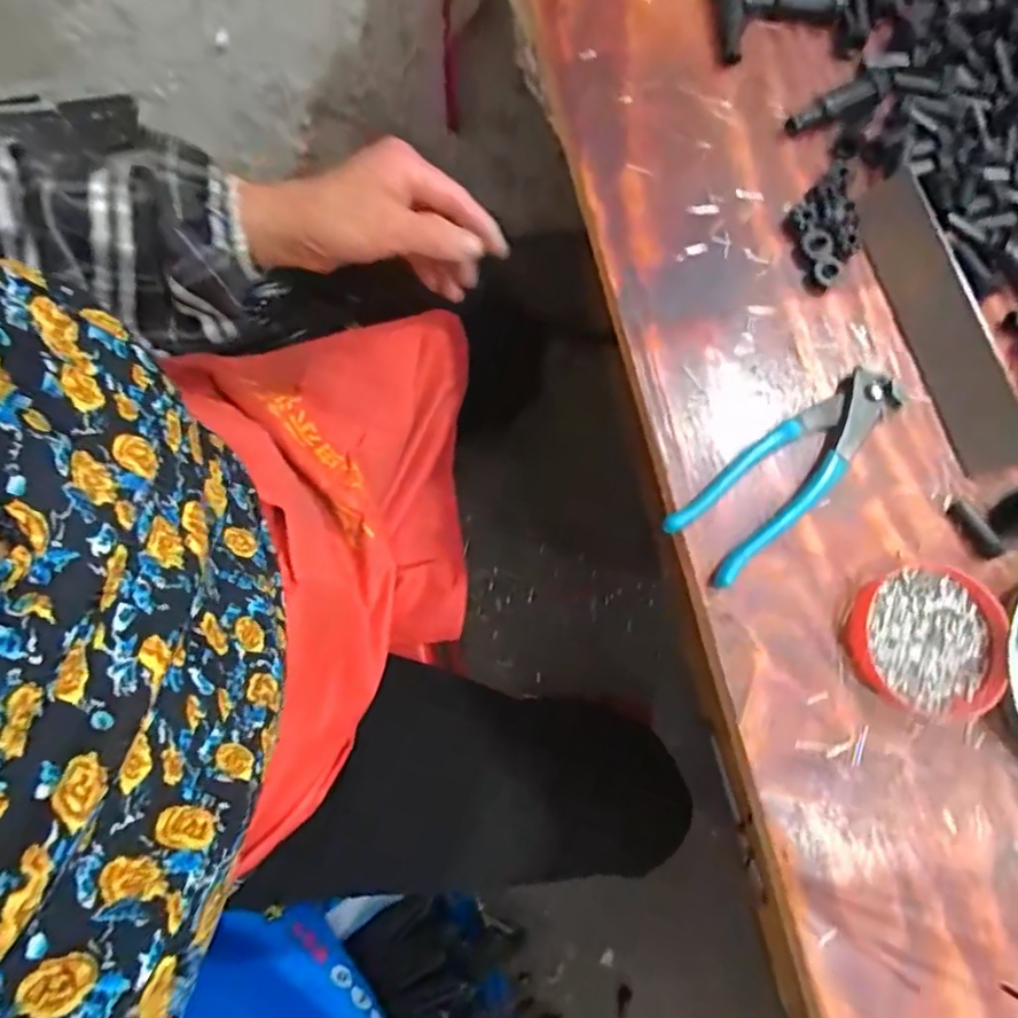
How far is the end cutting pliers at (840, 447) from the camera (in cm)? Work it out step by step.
Edges: (716, 567), (903, 402)
Physical span parallel to the image plane ≈ 14.2 cm
Apparent span = √((903 - 716)² + (567 - 402)²) = 249 px
Focal length ≈ 660 px
Distance from the camera = focal length · physical span / apparent span = 660 · 14.2 / 249 = 37.6 cm
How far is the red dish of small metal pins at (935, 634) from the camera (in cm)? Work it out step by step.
Edges: (841, 642), (1009, 642)
Physical span parallel to the image plane ≈ 9.0 cm
Apparent span = 1009 - 841 = 168 px
Distance from the camera = focal length · physical span / apparent span = 660 · 9.0 / 168 = 35.4 cm
